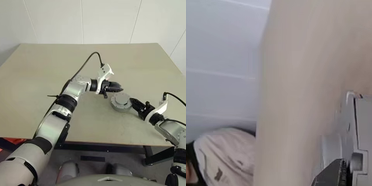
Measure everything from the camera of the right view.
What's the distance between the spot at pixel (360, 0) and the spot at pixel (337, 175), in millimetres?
approx. 164 mm

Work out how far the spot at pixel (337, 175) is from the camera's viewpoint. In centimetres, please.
approx. 8.4 cm

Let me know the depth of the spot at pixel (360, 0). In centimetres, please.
approx. 22.2 cm

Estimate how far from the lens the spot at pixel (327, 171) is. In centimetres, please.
approx. 8.7 cm

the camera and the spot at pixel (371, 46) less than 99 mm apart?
nope

